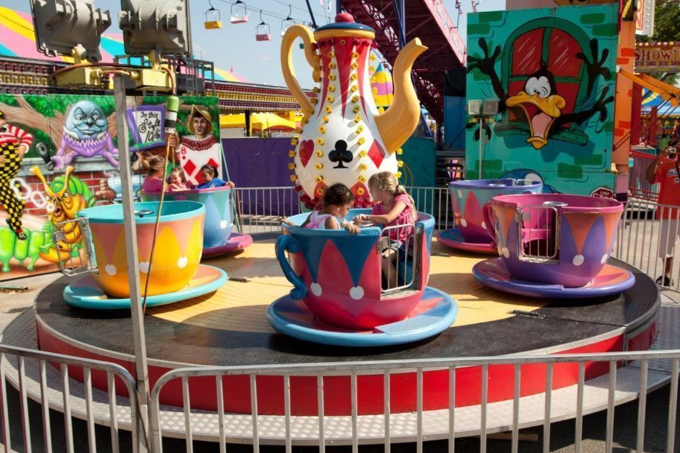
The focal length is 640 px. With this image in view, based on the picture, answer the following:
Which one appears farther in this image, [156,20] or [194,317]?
[194,317]

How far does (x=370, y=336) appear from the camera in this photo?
11.8 ft

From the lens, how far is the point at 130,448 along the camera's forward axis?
3638 mm

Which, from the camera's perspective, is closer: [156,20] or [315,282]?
[156,20]

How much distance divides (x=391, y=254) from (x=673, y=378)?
1973 millimetres

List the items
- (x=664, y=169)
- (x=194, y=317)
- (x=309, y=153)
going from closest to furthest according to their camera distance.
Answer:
(x=194, y=317), (x=309, y=153), (x=664, y=169)

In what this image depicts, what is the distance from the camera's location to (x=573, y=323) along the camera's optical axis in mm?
4097

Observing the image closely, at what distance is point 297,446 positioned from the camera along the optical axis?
11.6 ft

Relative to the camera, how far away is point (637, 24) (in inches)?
493

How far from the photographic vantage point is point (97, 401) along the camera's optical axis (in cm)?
366

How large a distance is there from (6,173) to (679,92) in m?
9.39

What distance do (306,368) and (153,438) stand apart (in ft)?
1.96

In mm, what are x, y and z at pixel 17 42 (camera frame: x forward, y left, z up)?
(21394, 10643, 6091)

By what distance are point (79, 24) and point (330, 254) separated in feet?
5.95

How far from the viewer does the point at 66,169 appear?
8.31 metres

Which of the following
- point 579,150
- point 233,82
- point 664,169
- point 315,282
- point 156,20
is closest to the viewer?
point 156,20

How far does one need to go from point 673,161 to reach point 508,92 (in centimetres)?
356

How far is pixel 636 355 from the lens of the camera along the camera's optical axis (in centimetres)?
225

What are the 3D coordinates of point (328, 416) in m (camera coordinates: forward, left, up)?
(3.34, 0.06, -1.00)

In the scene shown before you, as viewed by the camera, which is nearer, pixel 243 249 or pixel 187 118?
pixel 243 249

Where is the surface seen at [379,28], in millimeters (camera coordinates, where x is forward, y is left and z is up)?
(14144, -864, 4359)

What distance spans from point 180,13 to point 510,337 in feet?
8.62

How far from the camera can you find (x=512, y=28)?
9558 mm
